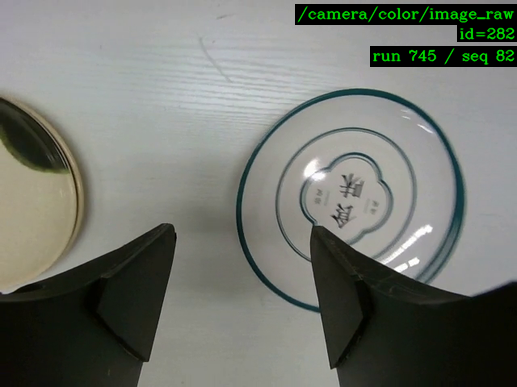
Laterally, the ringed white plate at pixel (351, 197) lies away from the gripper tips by 3.6in right.
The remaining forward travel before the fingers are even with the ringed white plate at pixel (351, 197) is 3.6in.
